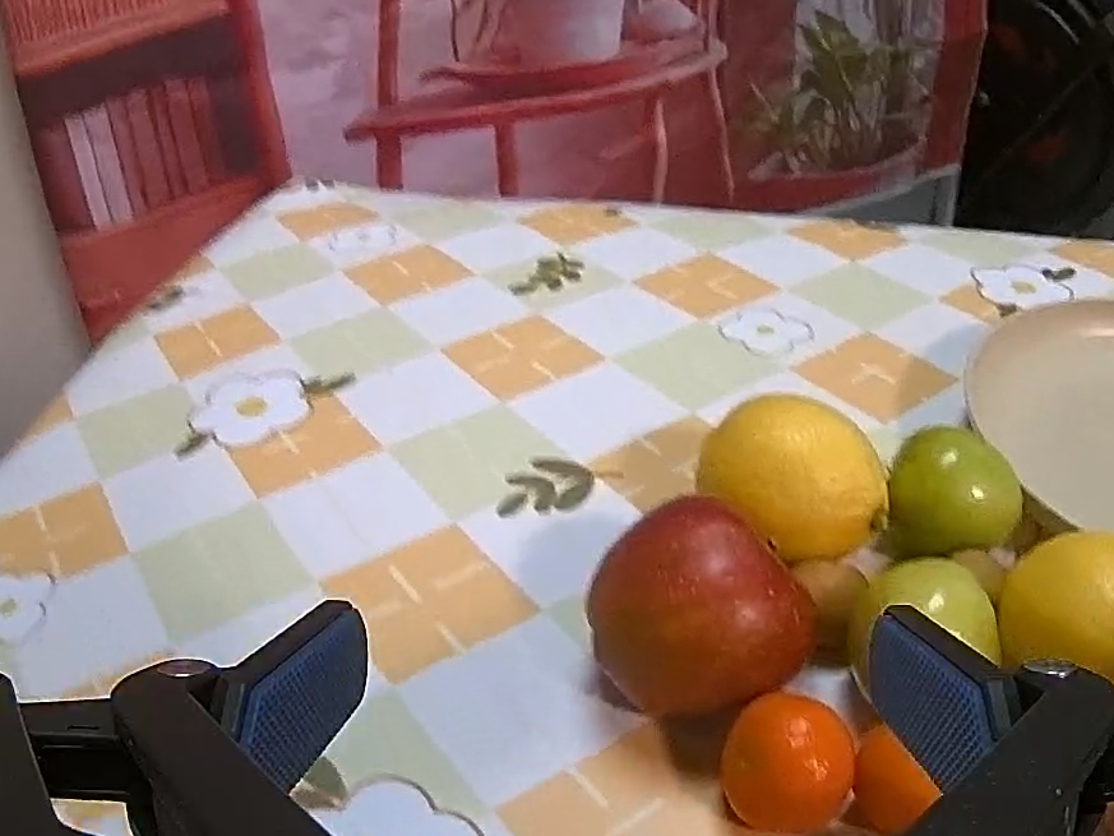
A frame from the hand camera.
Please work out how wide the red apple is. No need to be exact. 0.06 m
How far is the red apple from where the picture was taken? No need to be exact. 0.24 m
